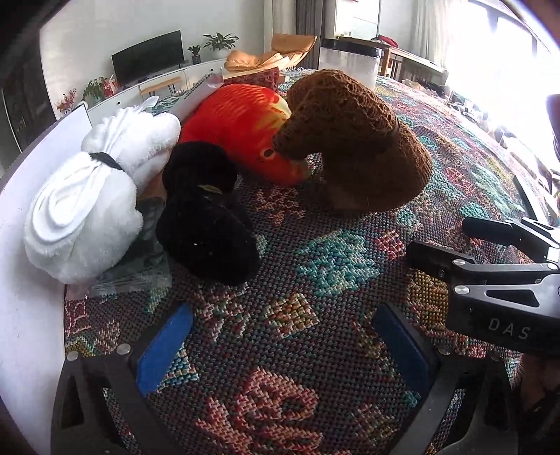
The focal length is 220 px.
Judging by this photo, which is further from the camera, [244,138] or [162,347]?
[244,138]

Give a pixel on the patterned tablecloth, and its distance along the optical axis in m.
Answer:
[315, 266], 0.127 m

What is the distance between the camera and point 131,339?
93mm

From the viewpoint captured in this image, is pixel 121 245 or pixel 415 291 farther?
pixel 415 291

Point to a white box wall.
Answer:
(25, 280)

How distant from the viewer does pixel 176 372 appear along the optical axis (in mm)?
86

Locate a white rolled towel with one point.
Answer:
(88,206)

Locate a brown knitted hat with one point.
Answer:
(357, 147)

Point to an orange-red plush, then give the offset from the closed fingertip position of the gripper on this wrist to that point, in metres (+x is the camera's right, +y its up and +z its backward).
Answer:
(241, 133), offset (-0.034, 0.121, -0.026)

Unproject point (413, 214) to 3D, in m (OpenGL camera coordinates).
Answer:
(0.106, 0.021, -0.152)

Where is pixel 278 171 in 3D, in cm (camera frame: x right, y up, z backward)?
(-0.4, 5.1, -15.3)

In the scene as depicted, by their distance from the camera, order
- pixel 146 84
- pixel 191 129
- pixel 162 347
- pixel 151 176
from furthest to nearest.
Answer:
1. pixel 146 84
2. pixel 191 129
3. pixel 151 176
4. pixel 162 347

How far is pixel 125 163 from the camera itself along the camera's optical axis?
0.102m

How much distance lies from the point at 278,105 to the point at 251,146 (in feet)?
0.161

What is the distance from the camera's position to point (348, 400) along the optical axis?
0.080 m

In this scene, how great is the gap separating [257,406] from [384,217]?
150 mm

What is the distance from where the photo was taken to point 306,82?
0.315 ft

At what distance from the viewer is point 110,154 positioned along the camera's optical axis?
93mm

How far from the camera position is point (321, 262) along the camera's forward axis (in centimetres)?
12.8

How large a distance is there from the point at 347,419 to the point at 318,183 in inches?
6.58

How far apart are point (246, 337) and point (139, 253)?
0.091 meters

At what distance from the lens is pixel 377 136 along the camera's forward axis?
0.340ft
